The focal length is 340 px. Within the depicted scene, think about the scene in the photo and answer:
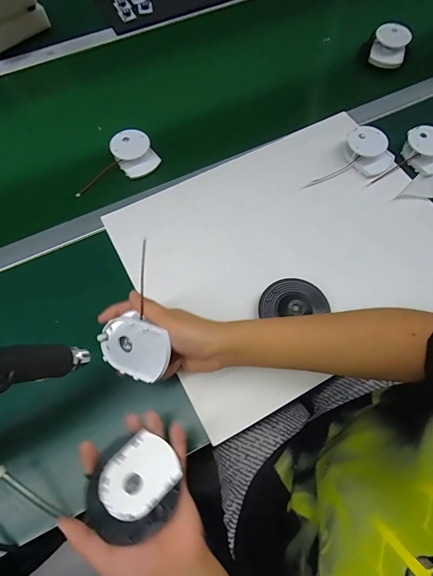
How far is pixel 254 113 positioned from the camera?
3.814 feet

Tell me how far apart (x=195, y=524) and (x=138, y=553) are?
5.7 cm

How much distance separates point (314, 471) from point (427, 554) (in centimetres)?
23.2

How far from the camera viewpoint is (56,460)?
1.455 feet

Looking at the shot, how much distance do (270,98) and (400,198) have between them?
72.1 centimetres

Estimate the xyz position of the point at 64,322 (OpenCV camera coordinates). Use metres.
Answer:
(-0.300, 0.068, 0.674)

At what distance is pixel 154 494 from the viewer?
1.089 feet

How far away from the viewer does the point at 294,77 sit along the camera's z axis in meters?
0.99

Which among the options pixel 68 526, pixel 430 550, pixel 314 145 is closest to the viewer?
pixel 430 550

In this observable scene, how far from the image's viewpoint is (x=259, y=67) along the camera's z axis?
1053 millimetres

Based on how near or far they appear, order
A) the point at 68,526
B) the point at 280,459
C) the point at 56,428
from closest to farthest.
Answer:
1. the point at 68,526
2. the point at 56,428
3. the point at 280,459

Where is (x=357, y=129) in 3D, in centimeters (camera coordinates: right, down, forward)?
(23.5, -26.4, 57.1)

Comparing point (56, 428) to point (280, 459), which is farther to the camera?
point (280, 459)

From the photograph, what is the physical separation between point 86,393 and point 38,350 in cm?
22.3

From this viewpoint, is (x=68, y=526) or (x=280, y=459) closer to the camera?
(x=68, y=526)

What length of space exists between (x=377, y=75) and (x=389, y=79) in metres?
0.03

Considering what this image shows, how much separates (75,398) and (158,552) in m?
0.23

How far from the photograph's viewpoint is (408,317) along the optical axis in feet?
1.25

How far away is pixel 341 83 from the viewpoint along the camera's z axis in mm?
881

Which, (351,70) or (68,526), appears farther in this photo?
(351,70)

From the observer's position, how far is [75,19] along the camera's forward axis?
74.4 cm

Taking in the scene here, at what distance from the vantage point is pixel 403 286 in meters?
0.64

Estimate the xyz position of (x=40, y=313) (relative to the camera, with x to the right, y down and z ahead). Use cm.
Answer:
(-33.6, 4.9, 65.4)
